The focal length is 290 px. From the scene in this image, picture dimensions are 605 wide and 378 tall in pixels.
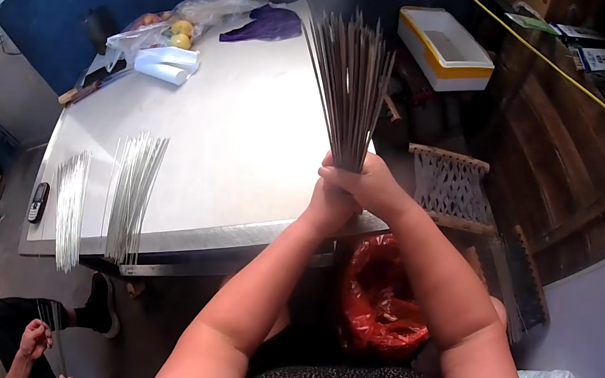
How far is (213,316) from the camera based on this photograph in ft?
1.004

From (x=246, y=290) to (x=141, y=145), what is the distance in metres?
0.436

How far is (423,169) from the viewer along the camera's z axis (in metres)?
0.804

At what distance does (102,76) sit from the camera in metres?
0.735

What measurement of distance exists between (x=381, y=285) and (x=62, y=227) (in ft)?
2.961

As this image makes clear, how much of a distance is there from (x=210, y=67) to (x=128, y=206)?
1.309 feet

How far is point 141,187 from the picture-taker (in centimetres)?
51.9

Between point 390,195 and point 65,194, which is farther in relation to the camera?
point 65,194

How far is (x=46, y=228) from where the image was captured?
485 mm

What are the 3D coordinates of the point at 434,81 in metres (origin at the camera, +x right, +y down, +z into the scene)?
(0.432, -0.339, 0.825)

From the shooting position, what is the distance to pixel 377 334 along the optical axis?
0.612 meters

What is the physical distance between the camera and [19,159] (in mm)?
1342

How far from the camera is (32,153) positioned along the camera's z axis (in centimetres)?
126.0

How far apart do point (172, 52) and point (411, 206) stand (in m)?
0.665

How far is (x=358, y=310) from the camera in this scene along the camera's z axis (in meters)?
0.618

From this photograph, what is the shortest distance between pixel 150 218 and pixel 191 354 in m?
0.316

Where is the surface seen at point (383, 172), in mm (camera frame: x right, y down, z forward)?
(104, -21, 365)

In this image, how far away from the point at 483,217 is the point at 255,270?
27.23 inches

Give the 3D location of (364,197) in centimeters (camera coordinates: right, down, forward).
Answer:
(8.0, 1.0, 36.6)
